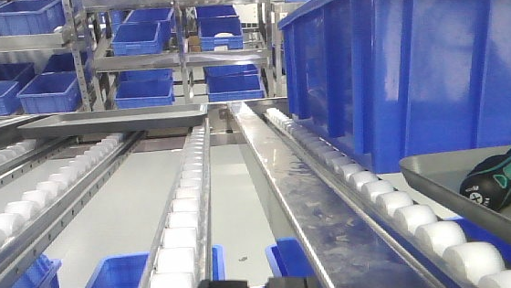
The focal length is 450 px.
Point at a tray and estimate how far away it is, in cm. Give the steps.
Pixel: (177, 116)
Endpoints: (18, 128), (206, 114)
Size in the image = sqrt((206 - 18)^2 + (128 - 114)^2) = 189 px
Physical size ≈ 34.4 cm
Distance from the camera = focal length * physical size / size in the image = 450 * 34.4 / 189 = 81.9 cm
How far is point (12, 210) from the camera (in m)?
0.424
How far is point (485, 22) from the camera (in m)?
0.372
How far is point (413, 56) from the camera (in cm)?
37.6
